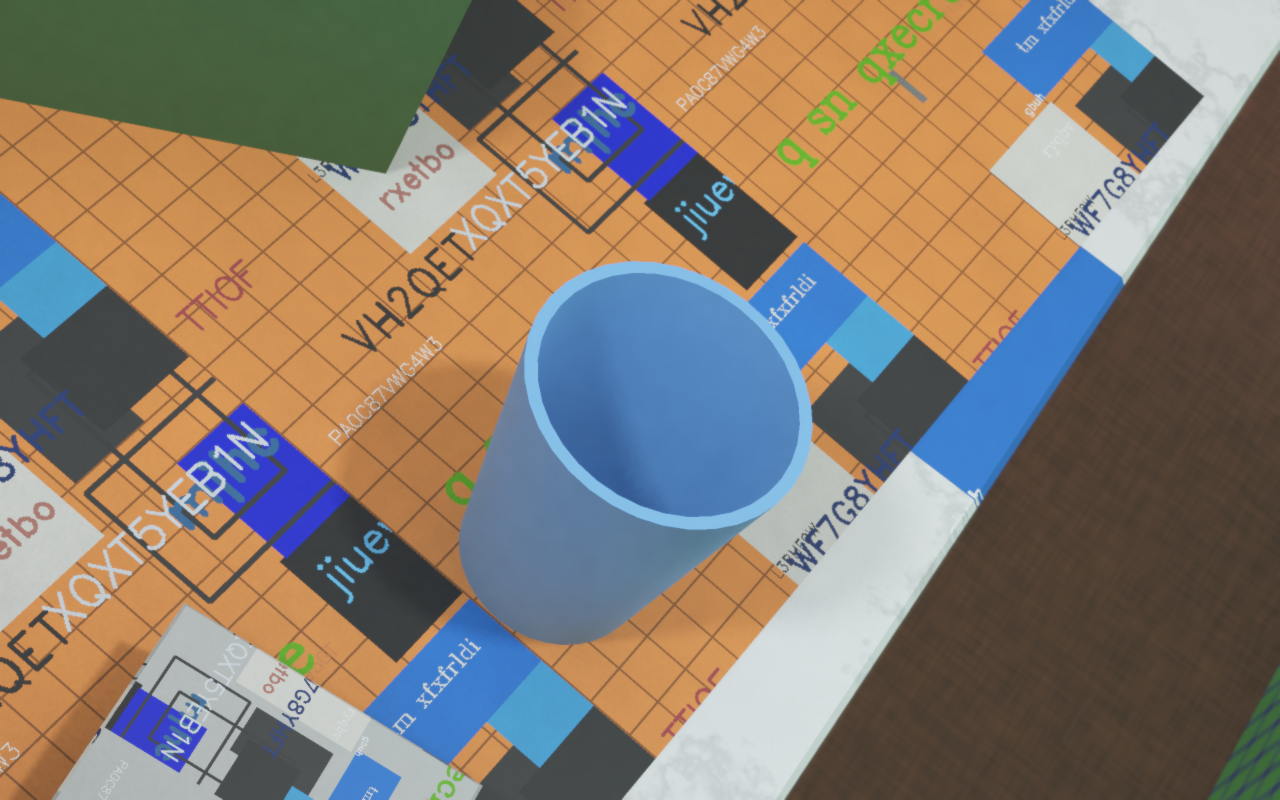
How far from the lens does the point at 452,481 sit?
67.1cm

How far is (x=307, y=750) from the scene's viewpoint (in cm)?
59.1

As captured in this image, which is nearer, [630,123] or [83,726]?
[83,726]

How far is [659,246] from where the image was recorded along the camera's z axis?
2.393 ft

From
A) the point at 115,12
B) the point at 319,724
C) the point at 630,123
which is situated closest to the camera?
the point at 319,724

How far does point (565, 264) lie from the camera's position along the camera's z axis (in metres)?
0.71

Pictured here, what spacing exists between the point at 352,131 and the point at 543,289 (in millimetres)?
63

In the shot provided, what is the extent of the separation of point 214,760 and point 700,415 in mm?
141

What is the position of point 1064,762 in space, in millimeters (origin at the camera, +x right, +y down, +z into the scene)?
(272, 233, 1794)

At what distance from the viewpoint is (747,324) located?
626 mm

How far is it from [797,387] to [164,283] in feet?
0.52

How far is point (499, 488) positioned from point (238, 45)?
0.13 m

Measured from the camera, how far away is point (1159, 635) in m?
1.87

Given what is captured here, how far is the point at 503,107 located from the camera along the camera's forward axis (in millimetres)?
734

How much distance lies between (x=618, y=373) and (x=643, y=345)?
12mm

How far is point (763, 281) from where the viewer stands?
0.74 meters

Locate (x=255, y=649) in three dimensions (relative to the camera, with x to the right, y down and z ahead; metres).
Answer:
(-0.082, 0.053, 0.599)

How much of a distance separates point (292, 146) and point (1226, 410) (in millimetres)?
1394

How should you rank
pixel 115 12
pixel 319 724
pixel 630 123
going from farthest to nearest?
pixel 630 123
pixel 115 12
pixel 319 724

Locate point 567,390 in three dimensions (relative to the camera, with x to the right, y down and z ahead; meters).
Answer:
(-0.017, -0.002, 0.650)

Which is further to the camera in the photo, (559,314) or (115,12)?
(115,12)

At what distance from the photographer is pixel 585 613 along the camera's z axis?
639mm
